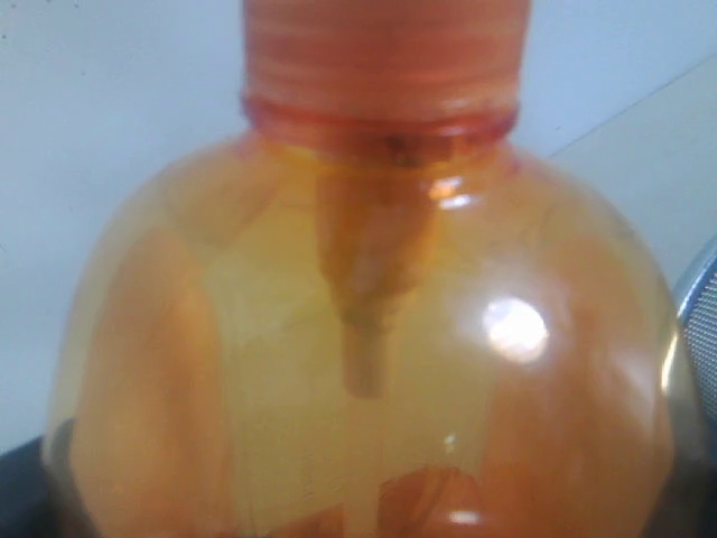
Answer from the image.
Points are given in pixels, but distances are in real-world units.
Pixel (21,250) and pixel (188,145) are 14.5 cm apart.
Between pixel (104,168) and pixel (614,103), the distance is 35.4 cm.
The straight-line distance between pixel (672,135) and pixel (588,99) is 6.1 cm.
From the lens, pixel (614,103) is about 38.9 cm away.
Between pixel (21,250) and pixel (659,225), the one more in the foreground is pixel (659,225).
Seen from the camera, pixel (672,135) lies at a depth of 35.0 cm.
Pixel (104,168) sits 37.6 cm from the camera.
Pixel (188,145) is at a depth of 37.2 cm.
